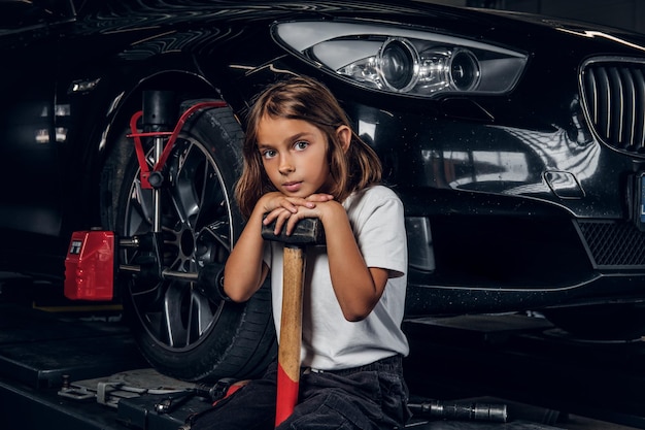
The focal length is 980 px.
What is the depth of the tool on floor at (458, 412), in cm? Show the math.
Edges: (409, 409), (508, 414)
Physical size ~ 21.4 cm
Size in pixels = sqrt((508 - 409)**2 + (414 - 409)**2) = 99 px
Distance = focal length * physical size / size in pixels = 980 * 21.4 / 99 = 211.8 cm
